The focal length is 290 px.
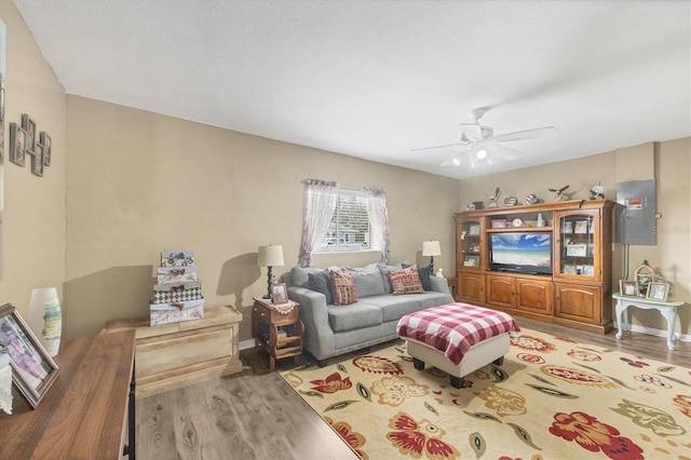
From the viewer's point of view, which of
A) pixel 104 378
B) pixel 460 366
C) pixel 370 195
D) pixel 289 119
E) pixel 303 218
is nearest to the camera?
pixel 104 378

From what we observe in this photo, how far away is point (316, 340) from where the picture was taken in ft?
9.85

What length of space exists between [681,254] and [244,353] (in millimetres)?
5516

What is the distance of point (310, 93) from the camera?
2555mm

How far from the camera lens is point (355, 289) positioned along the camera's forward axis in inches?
145

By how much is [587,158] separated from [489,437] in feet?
14.9

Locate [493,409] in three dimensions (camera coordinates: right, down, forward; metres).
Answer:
(1.13, 1.37, 2.24)

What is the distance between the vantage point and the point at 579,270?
4.29 meters

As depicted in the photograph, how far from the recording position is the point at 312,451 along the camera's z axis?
1.83 m

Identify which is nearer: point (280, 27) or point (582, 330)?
point (280, 27)

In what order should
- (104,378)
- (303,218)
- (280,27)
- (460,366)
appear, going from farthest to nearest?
(303,218) → (460,366) → (280,27) → (104,378)

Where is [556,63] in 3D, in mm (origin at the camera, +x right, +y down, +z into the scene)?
(1513, -1195, 2111)

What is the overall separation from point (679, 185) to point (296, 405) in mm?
5235

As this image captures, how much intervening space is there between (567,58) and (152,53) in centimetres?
288

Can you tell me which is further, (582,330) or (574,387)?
(582,330)

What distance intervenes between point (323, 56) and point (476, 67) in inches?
44.2

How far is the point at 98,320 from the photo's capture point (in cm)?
271

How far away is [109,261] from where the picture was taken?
2752mm

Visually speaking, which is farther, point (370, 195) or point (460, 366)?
point (370, 195)

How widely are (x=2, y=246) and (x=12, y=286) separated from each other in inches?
9.9

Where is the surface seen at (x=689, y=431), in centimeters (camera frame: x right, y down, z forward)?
(233, 136, 200)

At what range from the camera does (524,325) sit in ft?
14.3

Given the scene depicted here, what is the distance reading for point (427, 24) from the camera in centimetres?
174
